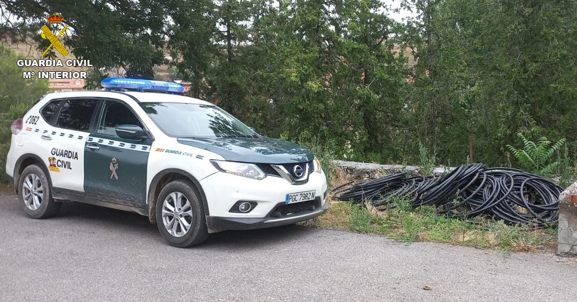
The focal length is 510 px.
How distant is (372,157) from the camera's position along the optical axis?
16.0m

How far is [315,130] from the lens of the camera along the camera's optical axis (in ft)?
51.1

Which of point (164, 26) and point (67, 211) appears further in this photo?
point (164, 26)

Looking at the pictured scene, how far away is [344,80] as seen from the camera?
50.9 ft

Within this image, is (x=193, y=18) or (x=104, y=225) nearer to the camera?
(x=104, y=225)

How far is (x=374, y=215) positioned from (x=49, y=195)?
15.0 feet

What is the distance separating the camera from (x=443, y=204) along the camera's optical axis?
24.2 ft

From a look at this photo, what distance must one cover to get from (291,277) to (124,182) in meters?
2.71

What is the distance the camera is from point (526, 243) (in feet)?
19.1

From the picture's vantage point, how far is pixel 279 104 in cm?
1678

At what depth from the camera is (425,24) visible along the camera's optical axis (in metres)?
16.5

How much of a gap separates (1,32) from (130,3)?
134 inches

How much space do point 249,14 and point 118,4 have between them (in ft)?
15.6

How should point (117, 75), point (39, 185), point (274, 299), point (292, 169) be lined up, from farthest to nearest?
point (117, 75), point (39, 185), point (292, 169), point (274, 299)

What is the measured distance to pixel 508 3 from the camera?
13.8 meters

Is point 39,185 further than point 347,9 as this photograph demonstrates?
No

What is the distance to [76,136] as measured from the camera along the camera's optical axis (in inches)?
274

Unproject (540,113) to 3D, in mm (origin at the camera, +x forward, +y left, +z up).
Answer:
(13391, -6582, 992)

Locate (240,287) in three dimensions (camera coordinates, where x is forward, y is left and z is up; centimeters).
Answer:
(452, 43, -121)

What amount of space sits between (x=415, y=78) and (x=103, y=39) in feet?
30.8

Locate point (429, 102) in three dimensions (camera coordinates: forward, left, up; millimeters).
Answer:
(16078, -4421, 1527)

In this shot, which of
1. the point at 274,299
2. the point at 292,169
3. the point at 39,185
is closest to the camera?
the point at 274,299

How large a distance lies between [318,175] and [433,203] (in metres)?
1.95
